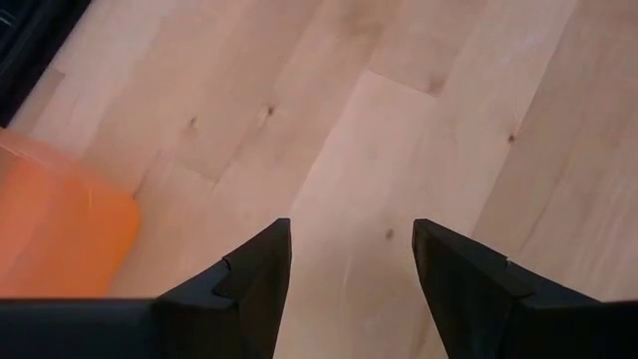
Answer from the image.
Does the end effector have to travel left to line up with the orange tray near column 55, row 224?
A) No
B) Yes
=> B) Yes
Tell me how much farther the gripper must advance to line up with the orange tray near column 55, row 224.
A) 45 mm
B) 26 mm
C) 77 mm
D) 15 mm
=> B) 26 mm
